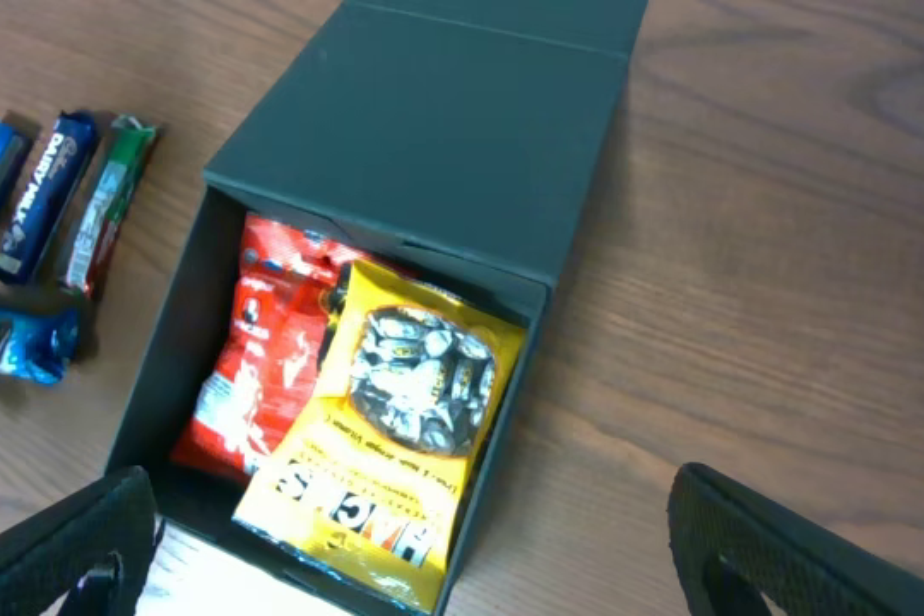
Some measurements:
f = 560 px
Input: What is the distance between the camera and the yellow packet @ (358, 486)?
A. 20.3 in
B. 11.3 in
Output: B
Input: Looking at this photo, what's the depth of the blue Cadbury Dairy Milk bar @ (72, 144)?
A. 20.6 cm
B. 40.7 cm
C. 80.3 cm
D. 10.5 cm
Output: B
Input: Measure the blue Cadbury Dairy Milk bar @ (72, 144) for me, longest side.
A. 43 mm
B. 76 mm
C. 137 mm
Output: C
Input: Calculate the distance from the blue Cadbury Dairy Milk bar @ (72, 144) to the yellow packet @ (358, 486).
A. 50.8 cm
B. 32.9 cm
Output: B
